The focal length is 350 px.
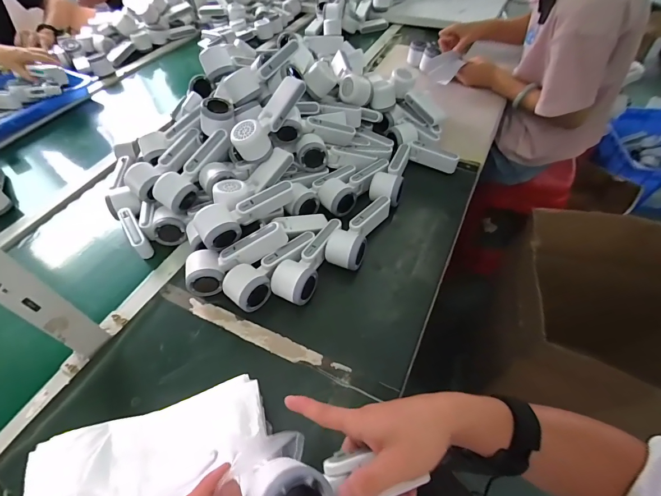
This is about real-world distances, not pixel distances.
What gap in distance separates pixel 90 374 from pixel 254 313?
0.751ft

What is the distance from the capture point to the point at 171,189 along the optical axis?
590 millimetres

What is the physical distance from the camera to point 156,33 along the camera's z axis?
1180mm

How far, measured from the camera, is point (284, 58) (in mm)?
657

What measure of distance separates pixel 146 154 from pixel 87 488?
55.5 cm

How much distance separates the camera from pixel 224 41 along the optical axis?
108.6cm

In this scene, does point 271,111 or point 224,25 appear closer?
point 271,111

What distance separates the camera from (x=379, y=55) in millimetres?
1051

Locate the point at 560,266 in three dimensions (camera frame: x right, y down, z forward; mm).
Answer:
(765, 61, 1150)

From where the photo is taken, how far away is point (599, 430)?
330 mm

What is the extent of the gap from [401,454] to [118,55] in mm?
1379

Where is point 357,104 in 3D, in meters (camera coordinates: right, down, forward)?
(0.057, -0.305, 0.736)

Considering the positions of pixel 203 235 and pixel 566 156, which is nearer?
pixel 203 235

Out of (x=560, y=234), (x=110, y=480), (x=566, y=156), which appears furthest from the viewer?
(x=560, y=234)

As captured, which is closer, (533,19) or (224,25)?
(533,19)

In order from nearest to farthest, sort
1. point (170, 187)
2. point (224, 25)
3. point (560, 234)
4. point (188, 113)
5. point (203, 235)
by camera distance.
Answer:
point (203, 235)
point (170, 187)
point (188, 113)
point (560, 234)
point (224, 25)

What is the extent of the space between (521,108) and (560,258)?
548mm

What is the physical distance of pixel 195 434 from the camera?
38.1cm

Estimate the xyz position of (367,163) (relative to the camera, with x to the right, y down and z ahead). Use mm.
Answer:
(75, -169, 693)

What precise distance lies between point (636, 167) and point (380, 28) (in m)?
1.17

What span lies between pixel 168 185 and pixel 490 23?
0.90 m

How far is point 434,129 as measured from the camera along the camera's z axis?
75.5cm

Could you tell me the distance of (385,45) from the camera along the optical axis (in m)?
1.10
